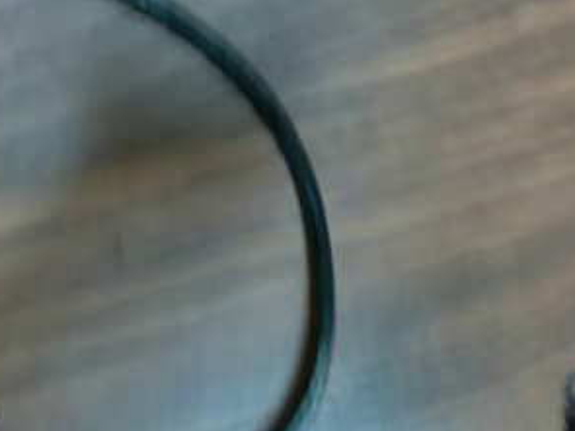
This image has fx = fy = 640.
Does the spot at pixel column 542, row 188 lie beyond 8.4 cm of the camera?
Yes
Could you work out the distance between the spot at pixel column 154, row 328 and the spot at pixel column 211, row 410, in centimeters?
2.5 cm
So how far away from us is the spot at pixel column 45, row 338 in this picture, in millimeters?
143 mm
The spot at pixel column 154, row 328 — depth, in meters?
0.147 m
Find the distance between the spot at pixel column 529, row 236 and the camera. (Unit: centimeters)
16.1 cm
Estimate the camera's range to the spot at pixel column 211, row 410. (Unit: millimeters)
154 mm
